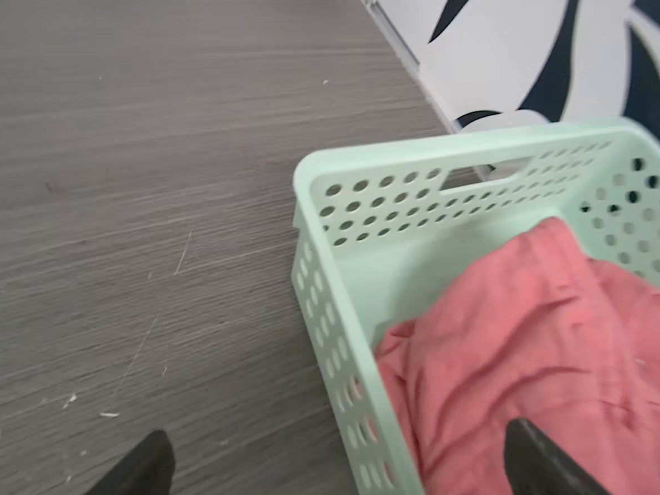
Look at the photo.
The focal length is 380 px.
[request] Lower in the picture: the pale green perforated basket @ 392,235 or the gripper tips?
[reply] the gripper tips
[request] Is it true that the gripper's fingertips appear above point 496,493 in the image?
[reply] yes
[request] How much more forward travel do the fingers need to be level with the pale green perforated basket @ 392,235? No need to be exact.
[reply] 0.14 meters
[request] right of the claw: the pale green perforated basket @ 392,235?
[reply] yes
